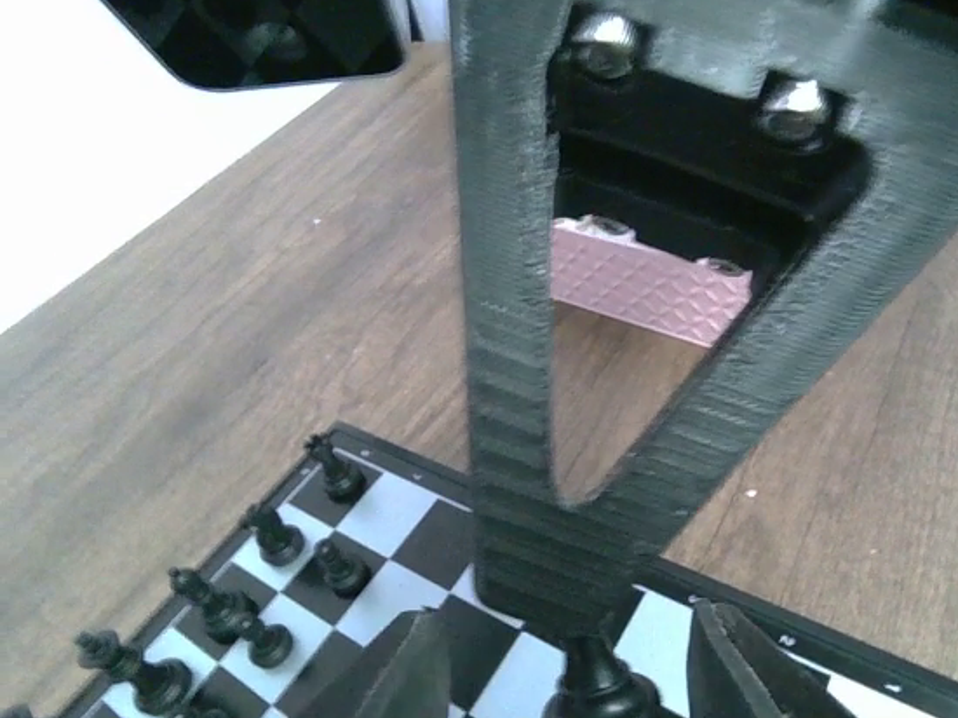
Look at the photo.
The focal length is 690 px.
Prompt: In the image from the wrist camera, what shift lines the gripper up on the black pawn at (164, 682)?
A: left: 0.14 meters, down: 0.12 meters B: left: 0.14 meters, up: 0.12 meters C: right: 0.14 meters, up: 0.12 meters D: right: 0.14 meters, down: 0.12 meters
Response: A

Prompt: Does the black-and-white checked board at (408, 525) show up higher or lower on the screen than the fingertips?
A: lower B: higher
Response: B

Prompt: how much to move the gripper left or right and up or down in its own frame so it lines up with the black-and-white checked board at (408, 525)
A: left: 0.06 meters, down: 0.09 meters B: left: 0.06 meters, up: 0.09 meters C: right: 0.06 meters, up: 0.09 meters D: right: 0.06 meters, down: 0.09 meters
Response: A

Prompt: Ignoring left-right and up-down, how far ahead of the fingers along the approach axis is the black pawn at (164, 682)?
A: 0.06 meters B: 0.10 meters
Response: B

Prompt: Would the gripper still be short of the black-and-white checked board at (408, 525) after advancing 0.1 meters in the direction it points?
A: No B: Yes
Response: B

